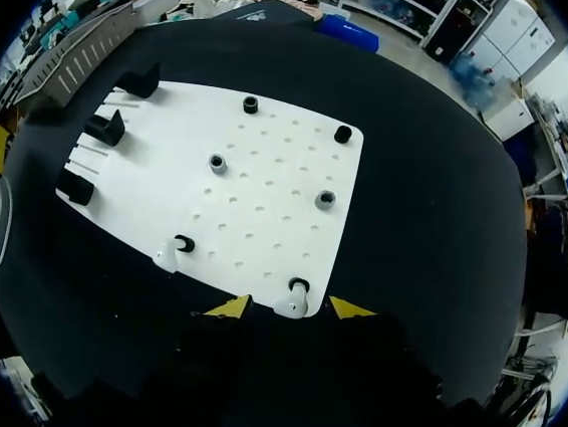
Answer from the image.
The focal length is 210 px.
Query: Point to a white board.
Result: [267, 158]
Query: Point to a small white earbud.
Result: [293, 295]
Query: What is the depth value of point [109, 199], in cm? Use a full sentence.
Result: The depth of point [109, 199] is 13.7 centimetres.
